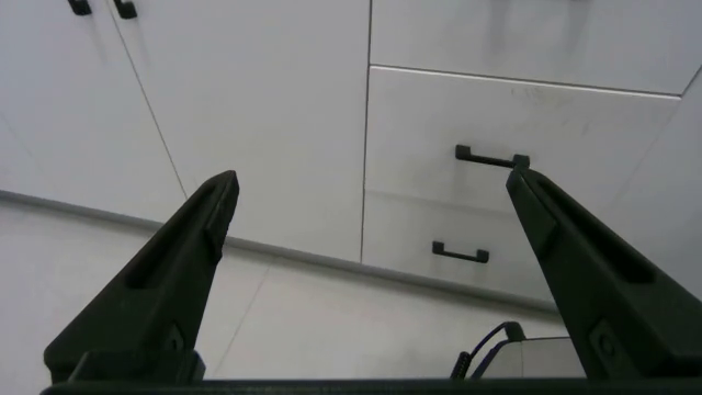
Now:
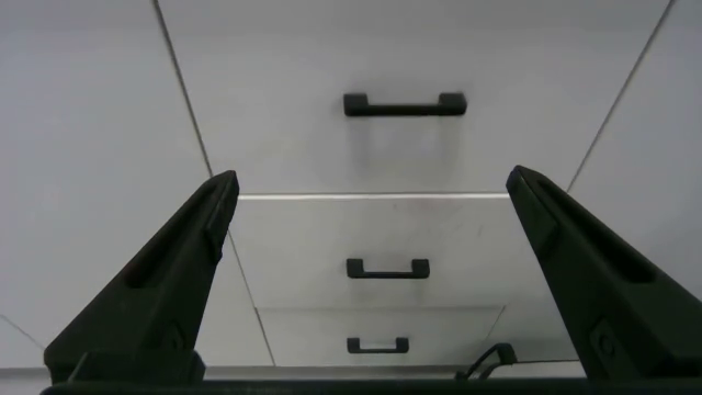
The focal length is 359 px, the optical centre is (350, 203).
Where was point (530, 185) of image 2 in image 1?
on the gripper
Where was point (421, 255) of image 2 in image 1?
[525, 150]
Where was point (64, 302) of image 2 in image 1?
[220, 160]
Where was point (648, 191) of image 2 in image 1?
out of view
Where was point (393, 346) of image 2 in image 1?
[474, 255]
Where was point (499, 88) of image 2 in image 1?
out of view
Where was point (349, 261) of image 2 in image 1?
[458, 148]
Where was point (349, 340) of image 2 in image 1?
[434, 243]
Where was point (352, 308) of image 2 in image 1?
[447, 205]
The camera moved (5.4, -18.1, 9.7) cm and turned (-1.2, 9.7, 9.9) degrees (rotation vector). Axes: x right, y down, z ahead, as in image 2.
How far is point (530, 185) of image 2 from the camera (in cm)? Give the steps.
Match in image 1: it moves with the camera, so can't triangulate
Depth ≈ 11.6 cm
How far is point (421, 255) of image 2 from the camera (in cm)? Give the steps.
Match in image 1: (525, 150)
Lens distortion: small
Without the rotation = (525, 150) rotated by (1.2, -9.7, -9.9) degrees = (444, 123)
Parallax in y = 123 − 255 = -132 px
Pixels from centre = 123 − 203 = -80 px
Depth = (focal length × move down − pixels from centre × move ahead) / parallax = (359 × (-18.1) − (-80) × 9.7) / (-132) = (-6497.9 − (-776)) / (-132) = -5721.9 / (-132) = 43.3 cm
